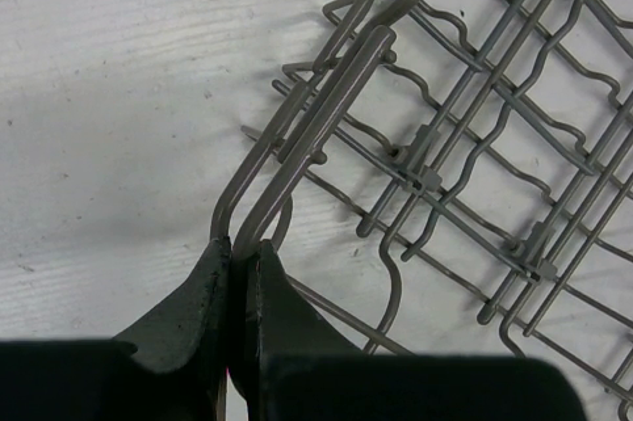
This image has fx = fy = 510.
Question: How far into the scene is the dish rack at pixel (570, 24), counting from the camera? Give it in centimeters.
Answer: Around 23.0 cm

Question: Is the dish rack on the gripper's right or left side?
Answer: Right

